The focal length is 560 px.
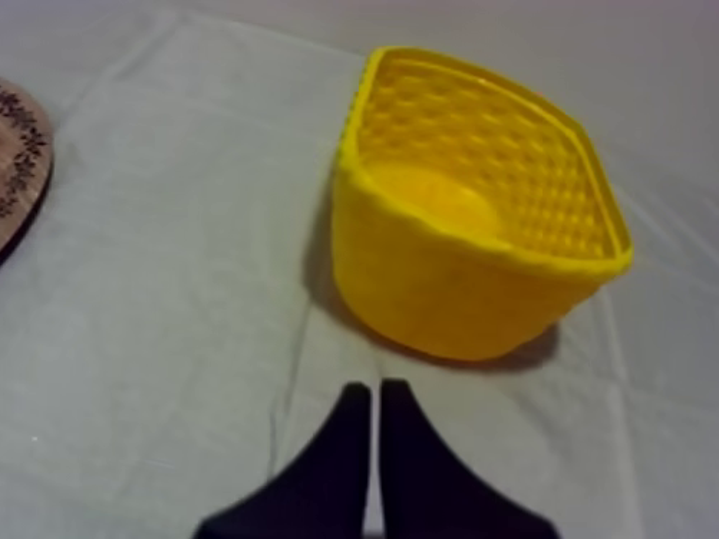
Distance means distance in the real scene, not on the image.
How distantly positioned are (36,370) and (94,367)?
0.034 metres

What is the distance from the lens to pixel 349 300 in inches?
13.13

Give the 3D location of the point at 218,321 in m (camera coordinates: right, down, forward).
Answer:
(-0.083, 0.031, 0.320)

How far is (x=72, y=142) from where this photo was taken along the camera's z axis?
0.393m

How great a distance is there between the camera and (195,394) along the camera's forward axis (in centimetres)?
28.2

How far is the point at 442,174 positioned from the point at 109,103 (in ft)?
0.982

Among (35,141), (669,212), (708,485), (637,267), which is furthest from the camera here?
(669,212)

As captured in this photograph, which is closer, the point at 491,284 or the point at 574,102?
the point at 491,284

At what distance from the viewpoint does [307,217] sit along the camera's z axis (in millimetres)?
405

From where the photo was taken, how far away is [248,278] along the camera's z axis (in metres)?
0.349

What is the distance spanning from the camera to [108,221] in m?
0.349

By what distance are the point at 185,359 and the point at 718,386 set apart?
41.5 centimetres

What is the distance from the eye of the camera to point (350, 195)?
270mm

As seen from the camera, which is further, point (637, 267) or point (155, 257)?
point (637, 267)

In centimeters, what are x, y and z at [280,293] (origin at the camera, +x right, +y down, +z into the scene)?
(-4.9, 1.5, 34.7)

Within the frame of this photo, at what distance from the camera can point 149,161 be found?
1.314 ft

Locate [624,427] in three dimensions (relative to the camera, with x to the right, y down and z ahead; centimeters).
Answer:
(18.1, 11.0, 34.1)

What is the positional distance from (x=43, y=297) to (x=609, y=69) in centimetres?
62.7

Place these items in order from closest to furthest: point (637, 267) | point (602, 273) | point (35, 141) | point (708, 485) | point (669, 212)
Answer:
point (602, 273) < point (708, 485) < point (35, 141) < point (637, 267) < point (669, 212)

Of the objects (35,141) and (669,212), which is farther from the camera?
(669,212)

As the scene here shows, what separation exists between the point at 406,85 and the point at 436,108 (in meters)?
0.034

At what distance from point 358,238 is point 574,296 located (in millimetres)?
121

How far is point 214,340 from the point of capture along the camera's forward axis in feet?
1.014
